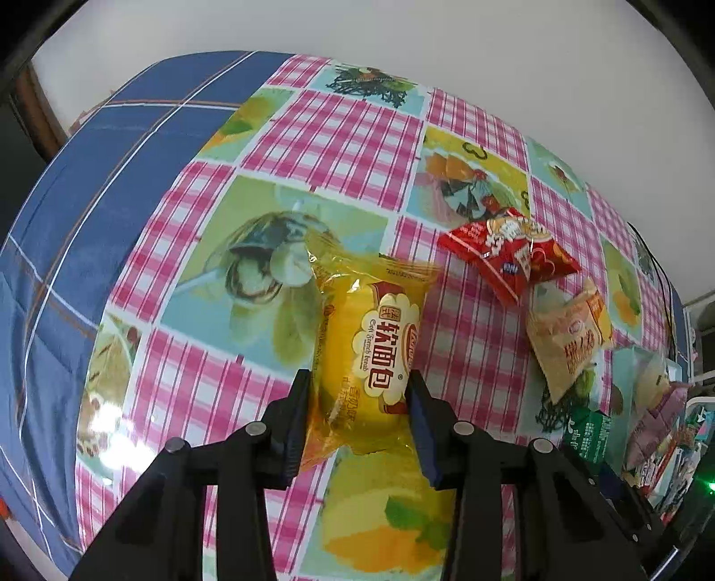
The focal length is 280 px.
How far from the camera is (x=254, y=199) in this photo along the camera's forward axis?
16.9 centimetres

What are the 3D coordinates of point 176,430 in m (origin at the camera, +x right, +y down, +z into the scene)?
(-0.104, 0.071, 0.122)

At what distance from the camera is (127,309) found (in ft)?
0.44

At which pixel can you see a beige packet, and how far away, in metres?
[566, 340], 0.149 metres

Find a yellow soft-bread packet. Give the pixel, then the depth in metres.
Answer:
(380, 340), 0.097 metres

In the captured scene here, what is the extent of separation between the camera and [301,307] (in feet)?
0.51

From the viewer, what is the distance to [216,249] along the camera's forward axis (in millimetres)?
155

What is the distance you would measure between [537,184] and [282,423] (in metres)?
0.31

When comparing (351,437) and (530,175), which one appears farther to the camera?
(530,175)

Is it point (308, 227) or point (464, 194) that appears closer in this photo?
point (308, 227)

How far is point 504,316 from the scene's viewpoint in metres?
0.18

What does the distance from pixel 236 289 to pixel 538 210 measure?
27.1cm

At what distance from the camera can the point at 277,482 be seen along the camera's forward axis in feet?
0.20

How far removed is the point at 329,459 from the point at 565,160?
1.448 ft

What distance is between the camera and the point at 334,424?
95mm

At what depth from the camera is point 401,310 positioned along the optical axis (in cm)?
10.2

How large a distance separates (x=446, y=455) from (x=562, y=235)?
0.26 metres

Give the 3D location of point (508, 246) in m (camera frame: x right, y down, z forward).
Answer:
(0.091, -0.036, 0.144)

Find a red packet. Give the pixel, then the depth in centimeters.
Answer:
(508, 249), 14.3 centimeters

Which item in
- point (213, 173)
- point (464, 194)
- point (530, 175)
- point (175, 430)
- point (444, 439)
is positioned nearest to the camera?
point (444, 439)
